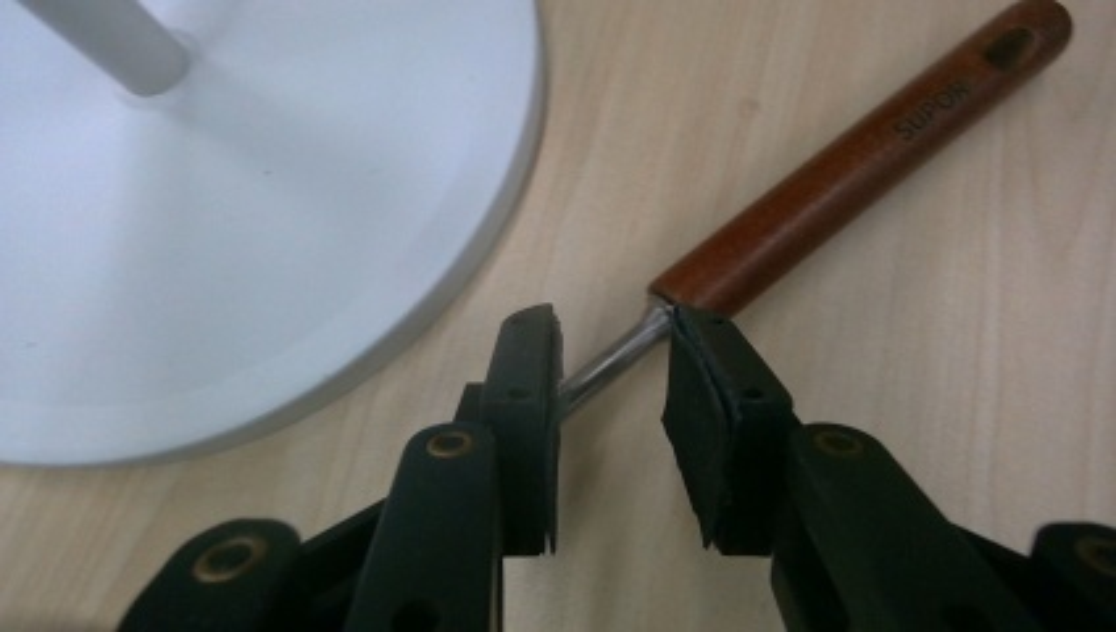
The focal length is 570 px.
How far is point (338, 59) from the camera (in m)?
0.15
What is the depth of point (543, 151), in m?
0.15
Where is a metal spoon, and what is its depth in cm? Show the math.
Pixel: (843, 164)
Opposite edges: (787, 178), (831, 234)
Apparent size = sqrt((831 - 787)^2 + (234 - 178)^2) = 71 px
Real size: about 1.6 cm
Distance from the camera = focal length * real size / apparent size = 570 * 1.6 / 71 = 12.8 cm
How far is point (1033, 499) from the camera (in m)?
0.13
